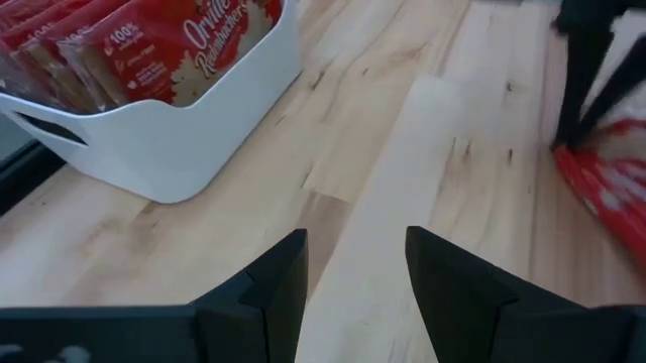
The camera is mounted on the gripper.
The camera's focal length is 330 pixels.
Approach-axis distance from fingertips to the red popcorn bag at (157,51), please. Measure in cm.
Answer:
9.0 centimeters from the fingertips.
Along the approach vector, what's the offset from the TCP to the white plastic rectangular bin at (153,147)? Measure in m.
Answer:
0.077 meters or so.
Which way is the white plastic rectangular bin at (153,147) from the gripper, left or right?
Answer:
My answer: left.
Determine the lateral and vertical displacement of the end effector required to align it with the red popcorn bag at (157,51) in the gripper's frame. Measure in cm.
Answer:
Move 10.0 centimeters left and 6.3 centimeters up.
